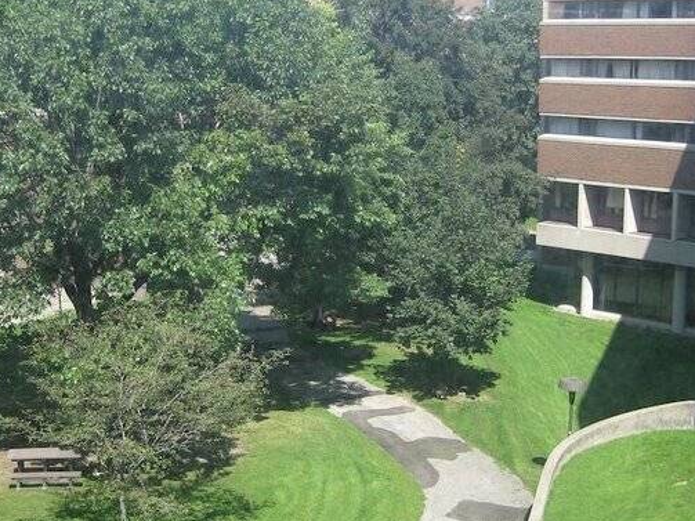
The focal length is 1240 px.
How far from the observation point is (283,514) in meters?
26.6

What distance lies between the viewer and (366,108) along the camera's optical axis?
33.4m

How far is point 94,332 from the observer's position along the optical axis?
1057 inches

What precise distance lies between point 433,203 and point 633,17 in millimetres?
16765

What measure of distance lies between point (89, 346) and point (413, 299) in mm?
13538

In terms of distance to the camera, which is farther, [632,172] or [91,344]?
[632,172]

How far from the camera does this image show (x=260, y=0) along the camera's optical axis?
33.2 metres

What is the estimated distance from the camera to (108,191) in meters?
27.1

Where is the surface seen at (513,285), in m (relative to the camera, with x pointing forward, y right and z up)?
(35.85, 4.80, -0.72)

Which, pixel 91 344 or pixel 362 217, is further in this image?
pixel 362 217

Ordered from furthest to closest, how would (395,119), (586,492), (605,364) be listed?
1. (395,119)
2. (605,364)
3. (586,492)

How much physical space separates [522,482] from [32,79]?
586 inches

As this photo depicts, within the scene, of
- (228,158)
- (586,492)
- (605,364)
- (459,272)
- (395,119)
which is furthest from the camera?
(395,119)

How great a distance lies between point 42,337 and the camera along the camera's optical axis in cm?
2754

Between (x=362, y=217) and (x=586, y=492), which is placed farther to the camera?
(x=362, y=217)

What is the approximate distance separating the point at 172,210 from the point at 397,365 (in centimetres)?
1411

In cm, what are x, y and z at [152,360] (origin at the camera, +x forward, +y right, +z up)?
(2409, -380, -194)

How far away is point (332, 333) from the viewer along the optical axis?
44817 millimetres

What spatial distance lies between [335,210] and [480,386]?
7.91 metres

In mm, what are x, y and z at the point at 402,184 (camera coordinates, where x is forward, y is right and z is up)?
(37852, 1688, 2322)

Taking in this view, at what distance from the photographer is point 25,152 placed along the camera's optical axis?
26.1 meters

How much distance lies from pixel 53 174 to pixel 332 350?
56.4 ft

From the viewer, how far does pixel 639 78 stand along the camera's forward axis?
49013 mm
